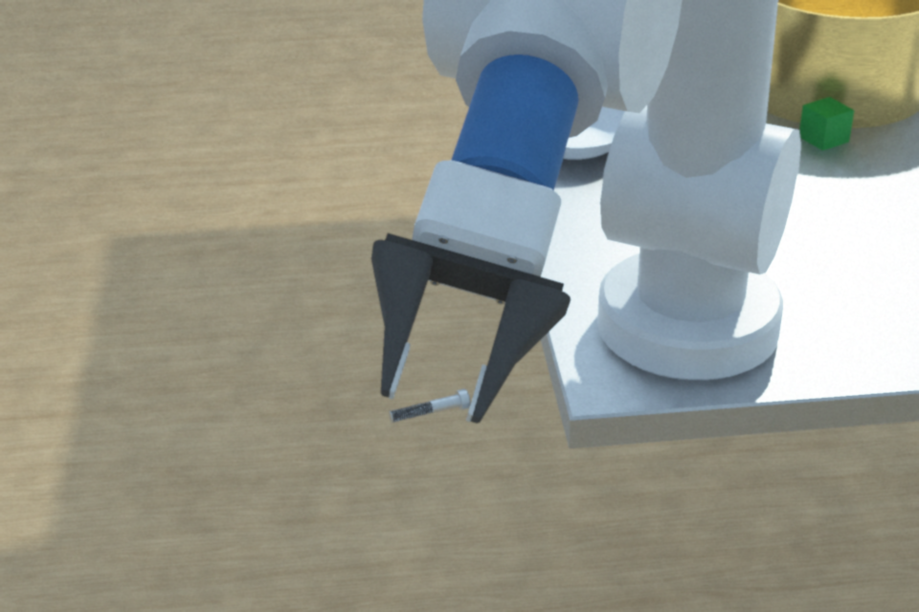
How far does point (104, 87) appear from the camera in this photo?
312.5cm

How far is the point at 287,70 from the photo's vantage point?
10.460 ft

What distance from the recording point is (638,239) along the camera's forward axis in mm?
989

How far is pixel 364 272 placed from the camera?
2.461m

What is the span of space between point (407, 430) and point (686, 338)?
113.2cm

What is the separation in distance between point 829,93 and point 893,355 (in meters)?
0.382

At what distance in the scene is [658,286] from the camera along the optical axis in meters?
1.010

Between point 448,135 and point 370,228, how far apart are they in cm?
40.6

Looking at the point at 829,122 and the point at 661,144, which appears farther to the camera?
the point at 829,122

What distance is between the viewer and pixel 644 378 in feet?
3.327

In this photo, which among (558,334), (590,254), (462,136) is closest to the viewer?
(462,136)

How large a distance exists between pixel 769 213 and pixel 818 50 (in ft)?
1.382

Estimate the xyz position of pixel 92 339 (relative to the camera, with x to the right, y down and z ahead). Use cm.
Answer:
(-61.7, 5.7, 229.9)

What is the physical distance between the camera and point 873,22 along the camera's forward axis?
1280 mm

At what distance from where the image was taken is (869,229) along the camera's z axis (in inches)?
46.68

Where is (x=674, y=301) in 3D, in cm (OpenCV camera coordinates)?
(15.8, -0.3, 100.7)

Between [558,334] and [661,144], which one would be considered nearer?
[661,144]
